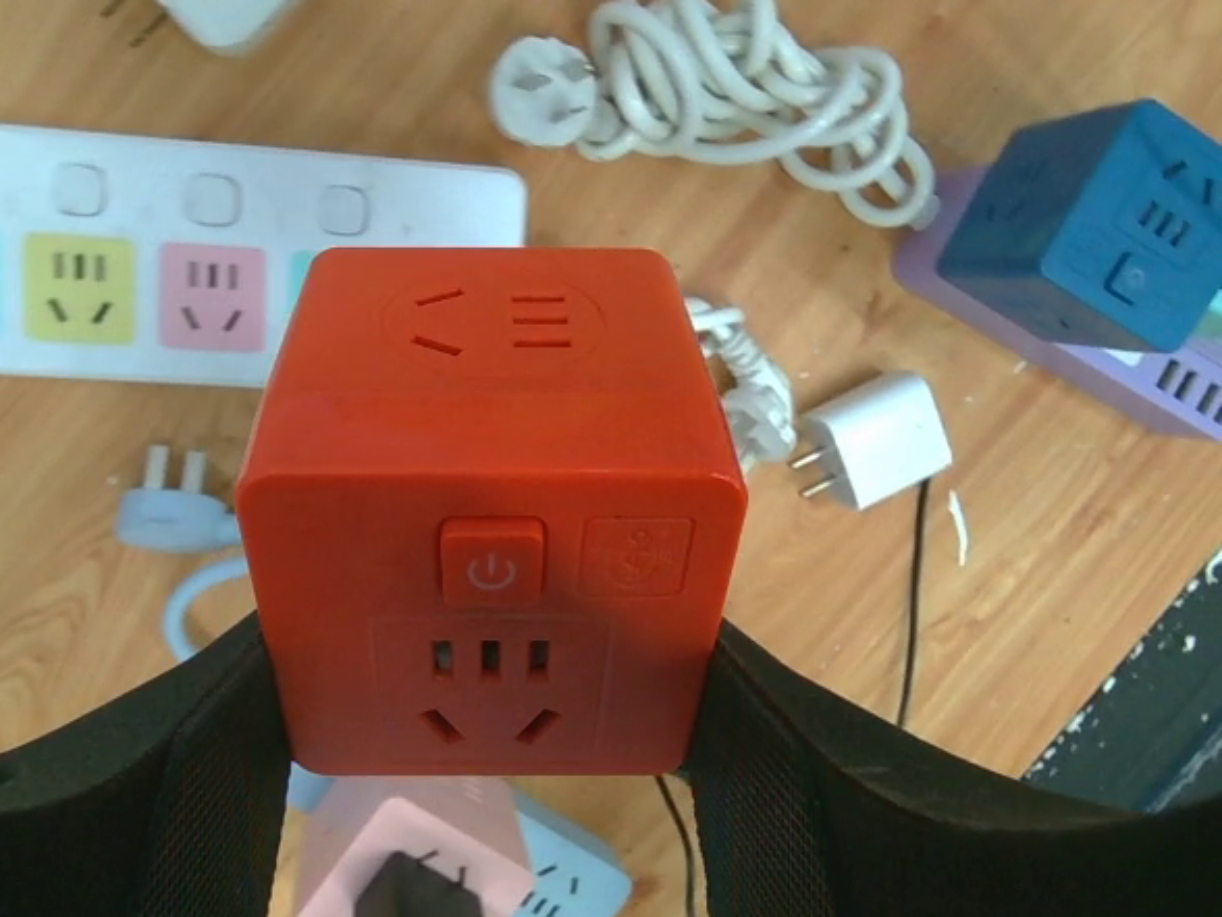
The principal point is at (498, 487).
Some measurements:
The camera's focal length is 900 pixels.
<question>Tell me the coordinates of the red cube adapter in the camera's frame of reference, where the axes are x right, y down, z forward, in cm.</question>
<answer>[-0.1, 0.0, 9.8]</answer>
